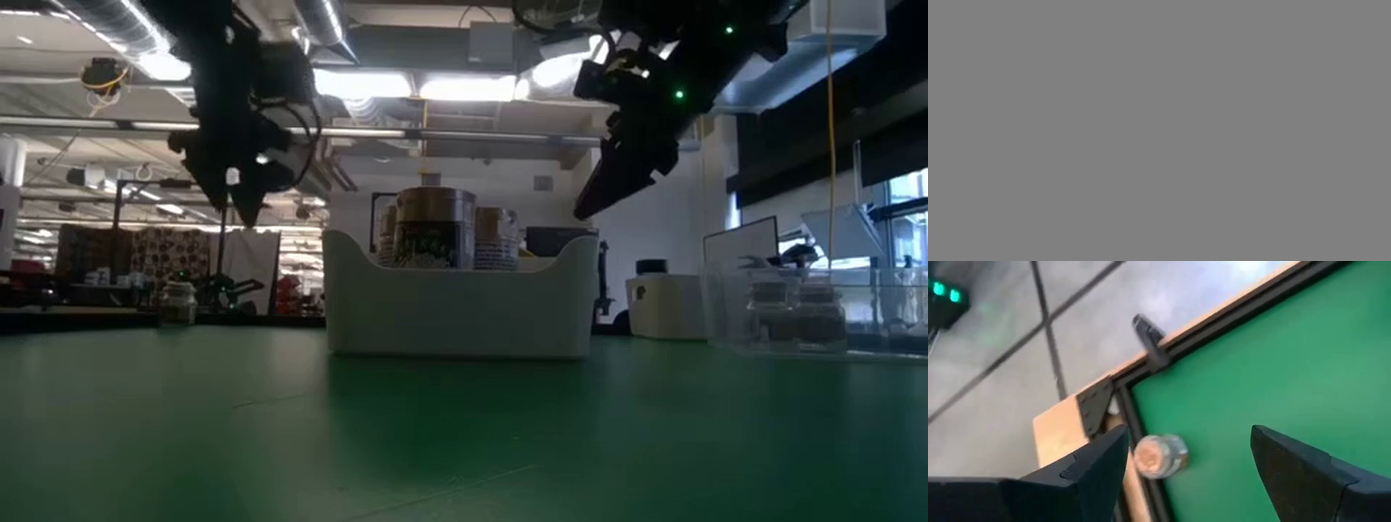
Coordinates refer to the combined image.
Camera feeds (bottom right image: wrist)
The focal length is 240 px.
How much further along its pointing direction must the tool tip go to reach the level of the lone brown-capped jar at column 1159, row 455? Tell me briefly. About 8.3 cm, forward only.
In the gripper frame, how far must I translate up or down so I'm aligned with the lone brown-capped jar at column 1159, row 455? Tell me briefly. 6.9 cm down in the tool frame.
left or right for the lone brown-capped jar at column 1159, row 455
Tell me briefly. Left for the lone brown-capped jar at column 1159, row 455.
